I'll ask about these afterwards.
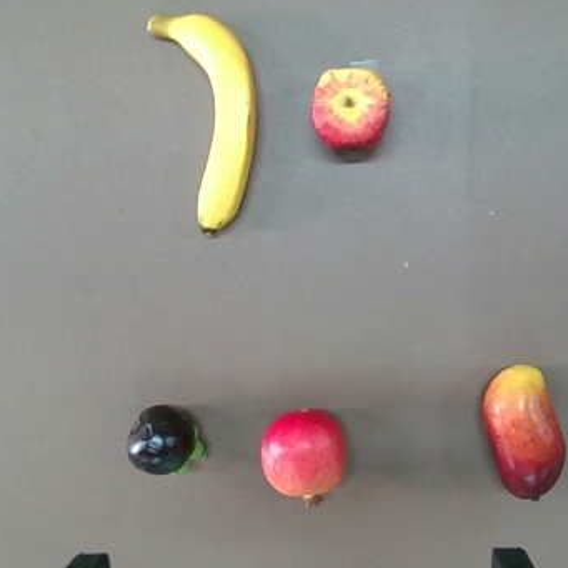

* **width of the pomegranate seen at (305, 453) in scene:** 76 mm
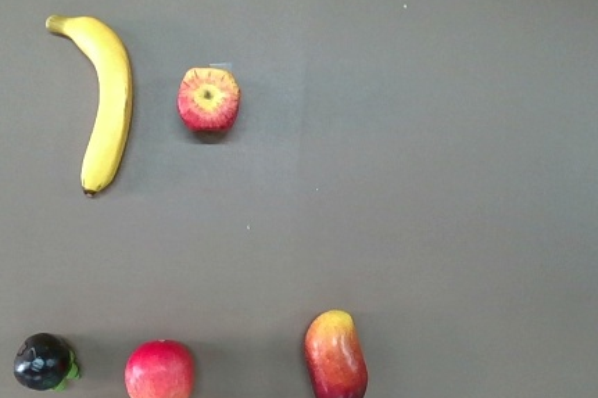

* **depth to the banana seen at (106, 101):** 559 mm
